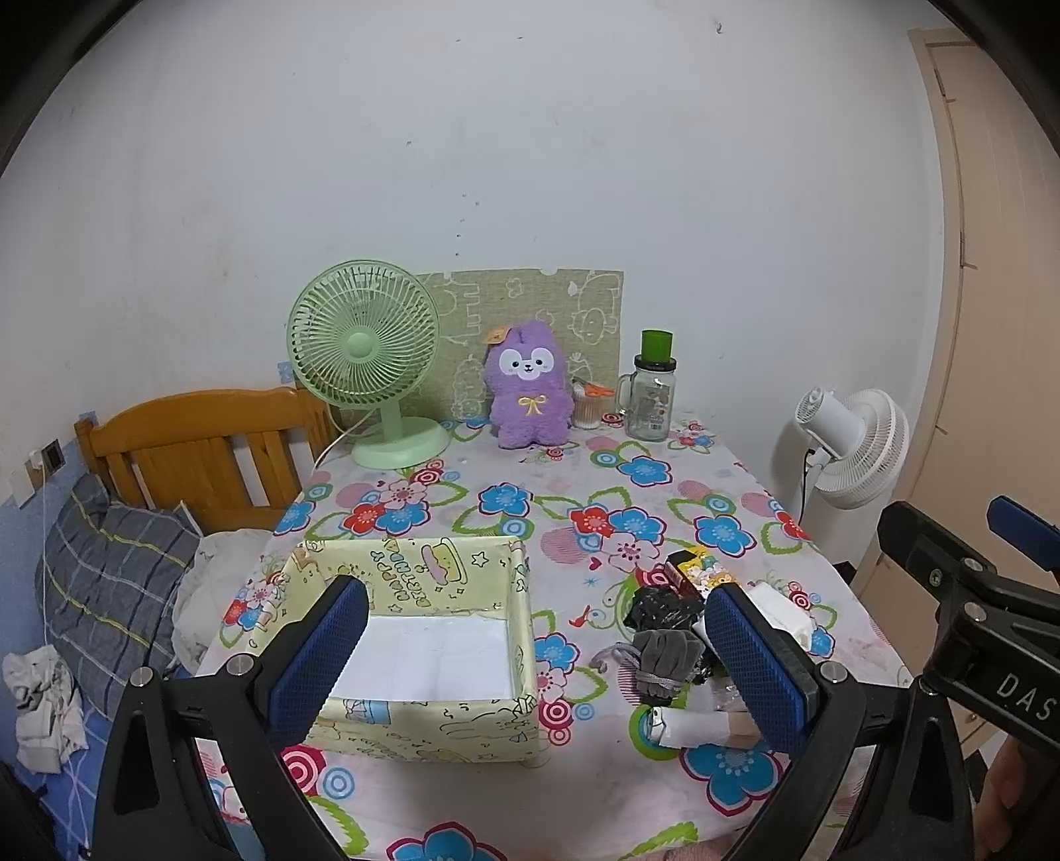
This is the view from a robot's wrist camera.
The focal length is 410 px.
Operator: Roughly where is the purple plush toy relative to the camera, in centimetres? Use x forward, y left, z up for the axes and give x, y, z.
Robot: (65.6, 1.5, 14.3)
